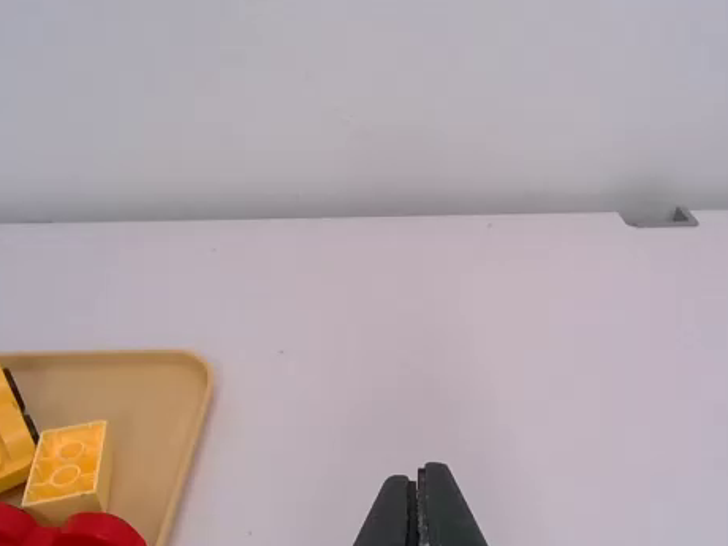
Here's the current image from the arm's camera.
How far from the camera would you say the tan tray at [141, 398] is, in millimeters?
approx. 377 millimeters
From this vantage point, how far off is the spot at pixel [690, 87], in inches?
approx. 20.6 inches
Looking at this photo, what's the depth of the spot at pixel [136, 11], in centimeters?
approx. 51.2 centimeters
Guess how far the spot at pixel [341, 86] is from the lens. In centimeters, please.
approx. 53.7 centimeters
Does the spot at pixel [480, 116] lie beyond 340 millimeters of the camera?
yes
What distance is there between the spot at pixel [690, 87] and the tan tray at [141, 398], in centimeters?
approx. 50.4 centimeters
